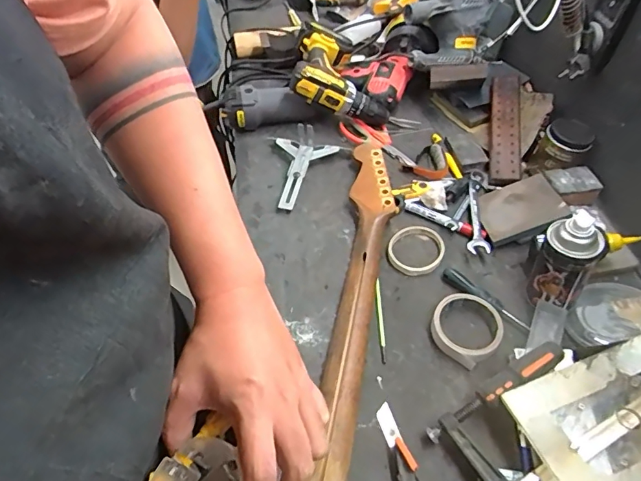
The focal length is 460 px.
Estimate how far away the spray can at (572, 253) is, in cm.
59.1
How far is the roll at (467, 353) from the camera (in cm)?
61.2
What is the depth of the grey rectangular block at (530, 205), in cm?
70.9
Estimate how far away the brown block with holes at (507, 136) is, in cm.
81.3
